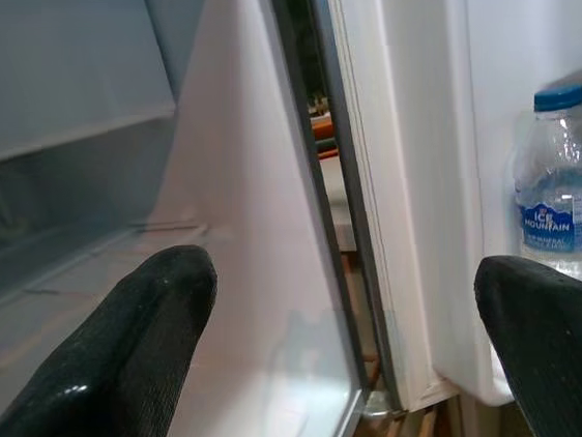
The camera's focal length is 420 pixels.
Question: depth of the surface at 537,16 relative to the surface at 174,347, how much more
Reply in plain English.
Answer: Taking the surface at 174,347 as the reference, the surface at 537,16 is farther away by 20.4cm.

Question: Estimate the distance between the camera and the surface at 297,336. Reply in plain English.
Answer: The surface at 297,336 has a depth from the camera of 42.0cm.

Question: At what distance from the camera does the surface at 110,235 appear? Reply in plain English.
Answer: The surface at 110,235 sits 43.1cm from the camera.

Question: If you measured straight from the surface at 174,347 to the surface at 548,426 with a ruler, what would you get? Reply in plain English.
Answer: In the real scene, the surface at 174,347 and the surface at 548,426 are separated by 6.7cm, point to point.

